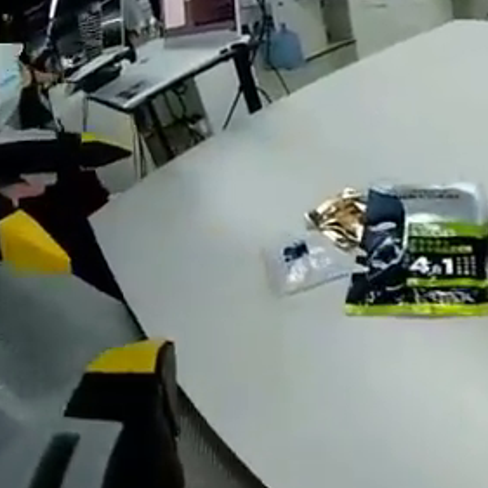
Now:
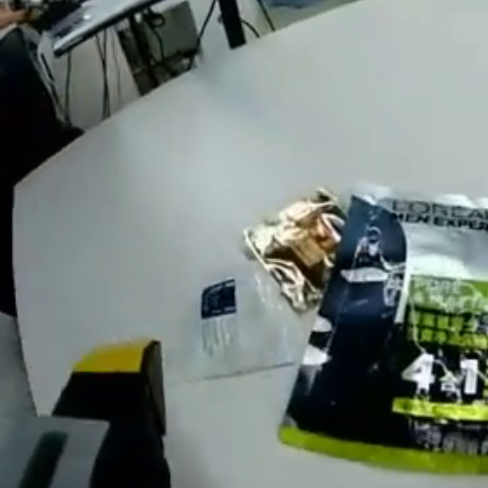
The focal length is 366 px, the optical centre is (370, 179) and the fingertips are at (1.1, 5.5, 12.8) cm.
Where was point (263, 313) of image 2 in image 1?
[325, 253]
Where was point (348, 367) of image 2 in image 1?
[379, 272]
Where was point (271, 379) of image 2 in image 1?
[336, 284]
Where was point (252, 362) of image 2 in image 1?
[323, 278]
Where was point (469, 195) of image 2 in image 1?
[441, 183]
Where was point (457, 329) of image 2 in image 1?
[438, 245]
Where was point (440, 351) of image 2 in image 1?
[429, 256]
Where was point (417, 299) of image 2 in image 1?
[414, 233]
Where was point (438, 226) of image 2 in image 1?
[422, 199]
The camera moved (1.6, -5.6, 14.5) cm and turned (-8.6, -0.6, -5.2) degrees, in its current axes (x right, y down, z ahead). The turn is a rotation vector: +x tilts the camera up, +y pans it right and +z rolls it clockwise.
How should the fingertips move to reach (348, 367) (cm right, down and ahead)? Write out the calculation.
In image 1: (379, 272)
Lens distortion: too large to triangulate
Depth: about 15.0 cm
Right of the camera: about -1.0 cm
Down from the camera: about 8.5 cm
Offset = (right, down, depth) - fingertips = (-1.0, 8.5, 15.0) - (1.1, 5.5, 12.8) = (-2.1, 3.0, 2.2) cm
Is that point where the fingertips would close? no
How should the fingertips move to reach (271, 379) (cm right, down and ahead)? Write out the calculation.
In image 1: (336, 284)
Lens distortion: too large to triangulate
Depth: about 14.9 cm
Right of the camera: about -4.6 cm
Down from the camera: about 9.4 cm
Offset = (right, down, depth) - fingertips = (-4.6, 9.4, 14.9) - (1.1, 5.5, 12.8) = (-5.7, 3.9, 2.1) cm
Is that point where the fingertips would close? no
